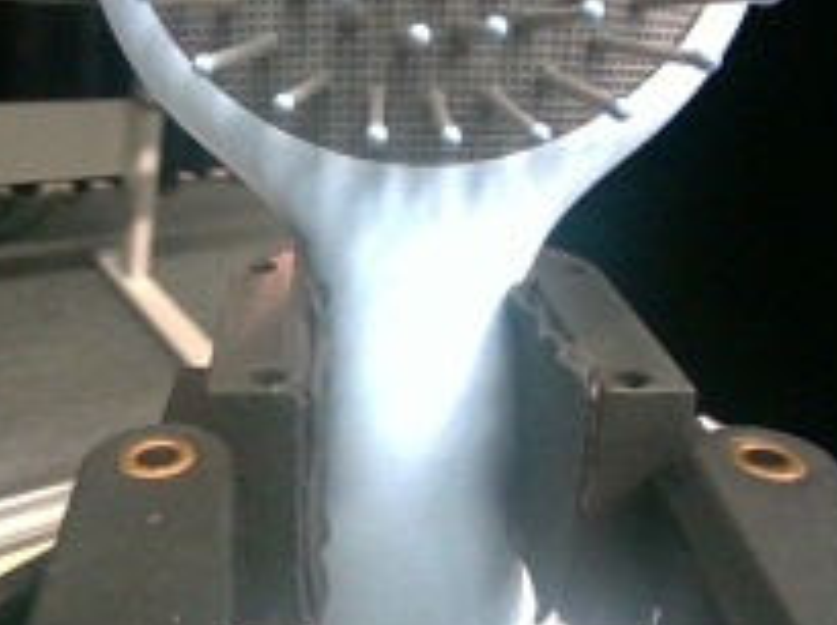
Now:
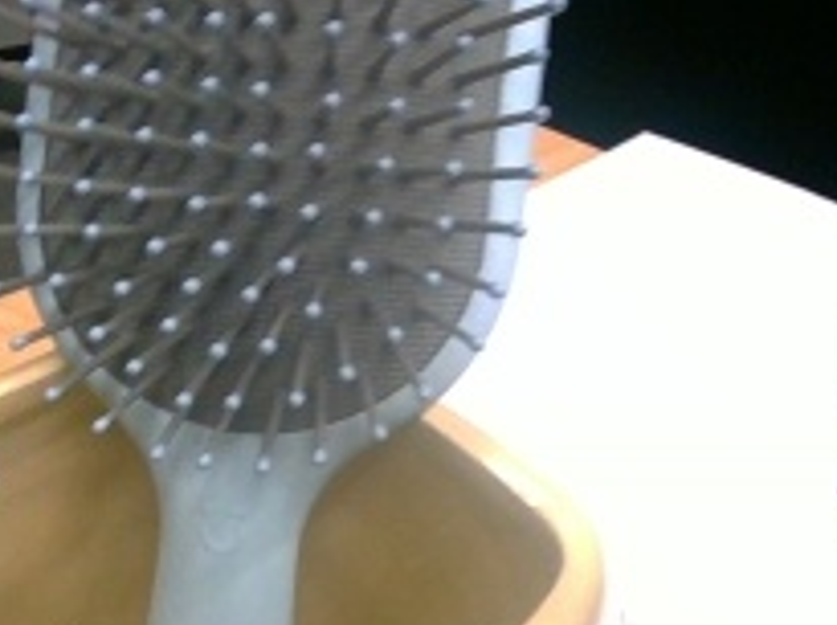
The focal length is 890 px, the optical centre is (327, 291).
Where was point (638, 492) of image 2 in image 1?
out of view
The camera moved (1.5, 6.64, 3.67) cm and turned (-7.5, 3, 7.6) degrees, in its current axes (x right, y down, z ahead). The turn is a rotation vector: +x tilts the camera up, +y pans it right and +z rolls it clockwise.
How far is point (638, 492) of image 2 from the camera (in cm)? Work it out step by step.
Match in image 1: out of view, so can't triangulate
Depth ≈ 27.2 cm
